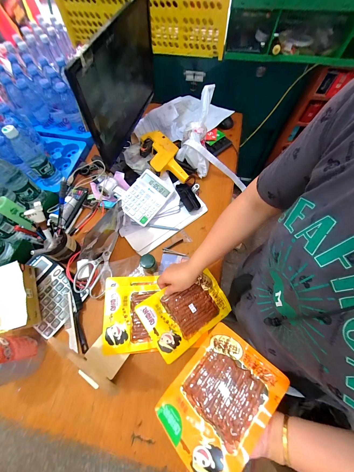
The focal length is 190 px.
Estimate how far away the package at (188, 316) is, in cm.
50.6
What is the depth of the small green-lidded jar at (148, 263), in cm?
55.3
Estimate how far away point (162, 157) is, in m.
0.636
